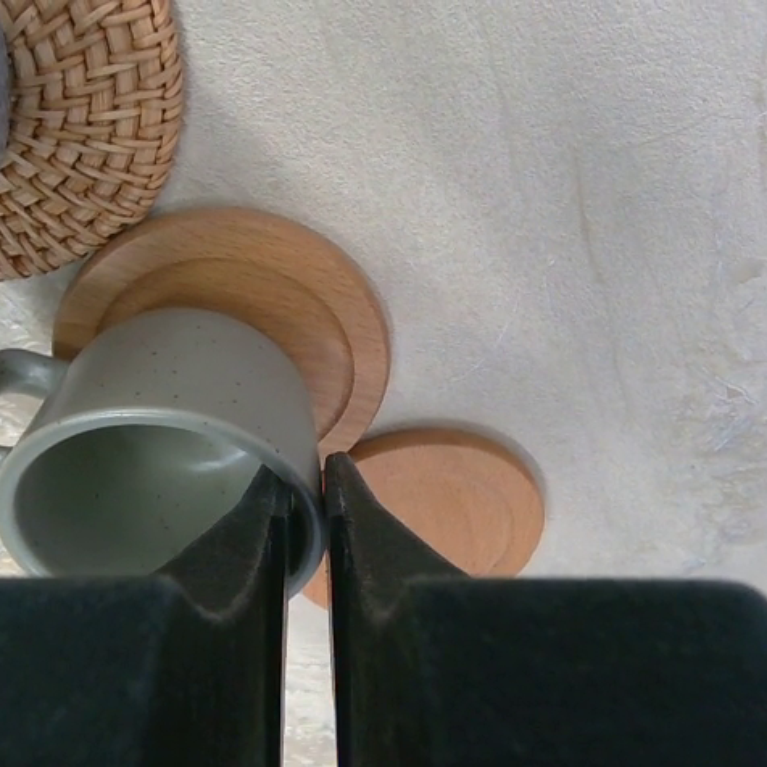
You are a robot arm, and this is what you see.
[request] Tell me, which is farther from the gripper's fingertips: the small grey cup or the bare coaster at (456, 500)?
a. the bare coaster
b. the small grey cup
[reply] a
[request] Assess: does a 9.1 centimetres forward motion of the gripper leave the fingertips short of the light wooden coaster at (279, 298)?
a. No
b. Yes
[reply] a
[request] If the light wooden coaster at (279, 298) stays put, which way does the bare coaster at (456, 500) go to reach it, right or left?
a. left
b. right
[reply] a
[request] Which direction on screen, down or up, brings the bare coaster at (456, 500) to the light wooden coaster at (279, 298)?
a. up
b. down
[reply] a
